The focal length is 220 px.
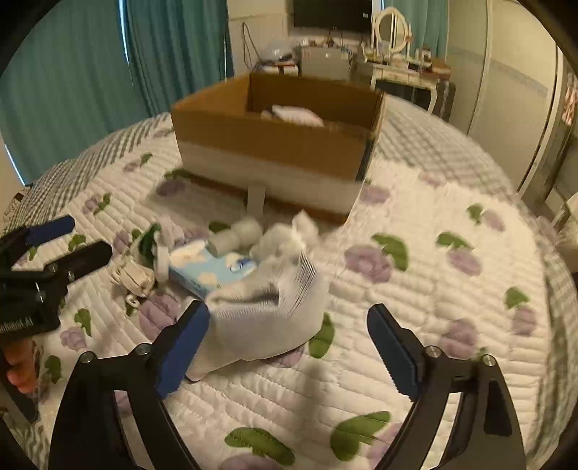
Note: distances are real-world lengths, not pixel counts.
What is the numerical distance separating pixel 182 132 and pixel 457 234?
0.339 metres

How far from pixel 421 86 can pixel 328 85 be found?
2015mm

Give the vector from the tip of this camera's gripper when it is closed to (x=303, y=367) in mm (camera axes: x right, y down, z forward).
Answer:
(10, 54, 15)

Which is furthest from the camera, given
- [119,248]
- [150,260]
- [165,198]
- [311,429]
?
[165,198]

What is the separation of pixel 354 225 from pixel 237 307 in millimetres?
158

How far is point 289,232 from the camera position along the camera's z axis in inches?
6.73

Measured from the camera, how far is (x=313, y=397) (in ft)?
0.420

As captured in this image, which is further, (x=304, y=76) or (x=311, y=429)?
(x=304, y=76)

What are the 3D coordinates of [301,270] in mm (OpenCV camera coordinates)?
(8, 16, 130)

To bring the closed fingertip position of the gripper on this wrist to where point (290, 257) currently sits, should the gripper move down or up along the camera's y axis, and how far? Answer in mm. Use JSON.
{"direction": "up", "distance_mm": 27}

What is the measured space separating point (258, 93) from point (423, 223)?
31.9 centimetres

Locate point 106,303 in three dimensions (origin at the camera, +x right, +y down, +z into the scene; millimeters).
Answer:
(-201, 67, 178)

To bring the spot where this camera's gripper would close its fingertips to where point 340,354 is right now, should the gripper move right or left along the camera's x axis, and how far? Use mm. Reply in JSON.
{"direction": "right", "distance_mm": 38}

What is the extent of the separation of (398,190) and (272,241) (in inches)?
7.78

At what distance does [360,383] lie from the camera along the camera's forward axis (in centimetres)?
13.1

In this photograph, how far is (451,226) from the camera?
0.220 m

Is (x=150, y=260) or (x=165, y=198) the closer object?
(x=150, y=260)

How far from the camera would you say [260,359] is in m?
0.150

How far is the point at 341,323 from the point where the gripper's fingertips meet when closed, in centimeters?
6.1

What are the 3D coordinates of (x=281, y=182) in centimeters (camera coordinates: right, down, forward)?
(-0.6, -5.8, 21.0)

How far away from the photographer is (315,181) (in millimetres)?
198

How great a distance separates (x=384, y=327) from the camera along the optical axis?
0.286 feet

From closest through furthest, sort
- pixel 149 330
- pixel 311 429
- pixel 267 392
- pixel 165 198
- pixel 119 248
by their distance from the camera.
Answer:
pixel 311 429 → pixel 267 392 → pixel 149 330 → pixel 119 248 → pixel 165 198

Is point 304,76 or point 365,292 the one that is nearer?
point 365,292

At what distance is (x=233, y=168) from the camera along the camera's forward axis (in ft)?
0.715

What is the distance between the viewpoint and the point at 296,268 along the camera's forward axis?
0.131 meters

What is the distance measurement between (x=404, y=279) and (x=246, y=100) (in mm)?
350
